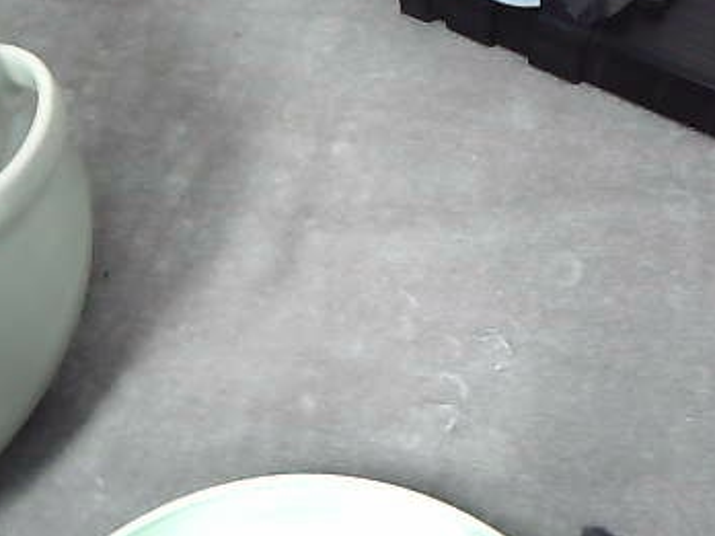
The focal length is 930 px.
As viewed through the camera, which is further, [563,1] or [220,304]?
[563,1]

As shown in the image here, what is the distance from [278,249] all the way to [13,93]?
0.124 m

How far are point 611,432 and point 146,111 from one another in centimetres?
24.7

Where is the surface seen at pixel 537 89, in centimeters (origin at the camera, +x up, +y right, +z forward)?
(7.3, 7.4, 39.8)

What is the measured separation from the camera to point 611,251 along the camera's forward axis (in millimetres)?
345

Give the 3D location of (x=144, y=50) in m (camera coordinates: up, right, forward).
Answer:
(0.104, -0.102, 0.448)

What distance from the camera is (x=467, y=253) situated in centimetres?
35.4

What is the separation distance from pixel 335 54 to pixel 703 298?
194 millimetres

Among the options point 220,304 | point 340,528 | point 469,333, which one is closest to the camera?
point 340,528

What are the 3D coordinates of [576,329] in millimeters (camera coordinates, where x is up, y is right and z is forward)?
(-22, 76, 328)

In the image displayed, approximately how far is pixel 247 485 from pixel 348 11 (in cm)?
24.9

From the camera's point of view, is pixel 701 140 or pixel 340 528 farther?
pixel 701 140

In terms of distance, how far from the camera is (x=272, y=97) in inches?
16.43

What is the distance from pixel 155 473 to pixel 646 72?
238mm

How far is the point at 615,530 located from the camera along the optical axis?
286mm

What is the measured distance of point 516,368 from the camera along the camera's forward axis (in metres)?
0.322

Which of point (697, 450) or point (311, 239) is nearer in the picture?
point (697, 450)

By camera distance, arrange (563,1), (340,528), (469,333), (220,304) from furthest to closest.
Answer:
1. (563,1)
2. (220,304)
3. (469,333)
4. (340,528)

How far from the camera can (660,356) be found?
31.8 cm

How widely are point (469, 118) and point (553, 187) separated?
51 millimetres

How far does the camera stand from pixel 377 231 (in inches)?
14.39

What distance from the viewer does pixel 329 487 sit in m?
0.277

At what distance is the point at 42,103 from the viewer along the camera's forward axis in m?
0.249
